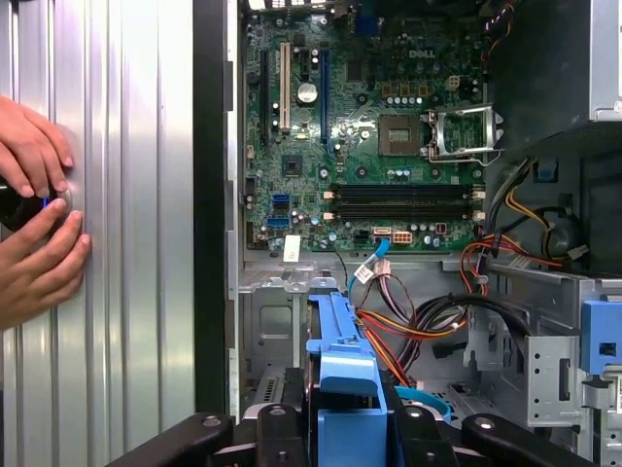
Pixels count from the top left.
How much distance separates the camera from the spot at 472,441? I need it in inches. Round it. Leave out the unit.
4
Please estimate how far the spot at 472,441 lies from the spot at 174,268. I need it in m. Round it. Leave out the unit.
0.37
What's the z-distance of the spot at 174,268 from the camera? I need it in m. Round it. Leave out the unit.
0.42
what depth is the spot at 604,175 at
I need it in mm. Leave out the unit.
368
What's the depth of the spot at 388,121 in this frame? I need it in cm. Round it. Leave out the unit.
39
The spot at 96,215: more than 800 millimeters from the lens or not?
no
